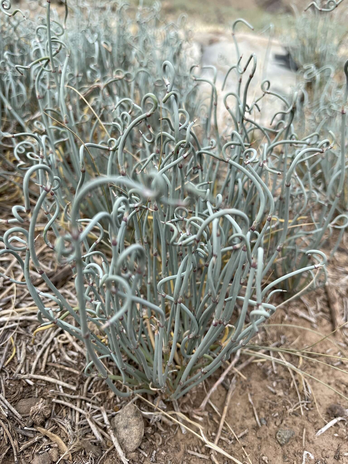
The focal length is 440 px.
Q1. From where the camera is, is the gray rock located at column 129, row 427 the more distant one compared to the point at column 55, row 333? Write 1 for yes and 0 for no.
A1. 0

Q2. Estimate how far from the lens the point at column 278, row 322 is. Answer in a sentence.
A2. The depth at the point at column 278, row 322 is 507 mm.

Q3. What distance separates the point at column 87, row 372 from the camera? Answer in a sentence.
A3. Seen from the camera, the point at column 87, row 372 lies at a depth of 423 mm.

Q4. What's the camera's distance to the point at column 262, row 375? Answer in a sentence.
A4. The point at column 262, row 375 appears at a camera distance of 454 mm.

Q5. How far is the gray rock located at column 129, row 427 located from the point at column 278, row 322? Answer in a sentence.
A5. Going straight from the gray rock located at column 129, row 427 to the point at column 278, row 322 covers 212 mm.

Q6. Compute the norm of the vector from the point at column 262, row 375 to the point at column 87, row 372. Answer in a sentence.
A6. The Euclidean distance from the point at column 262, row 375 to the point at column 87, row 372 measures 179 mm.

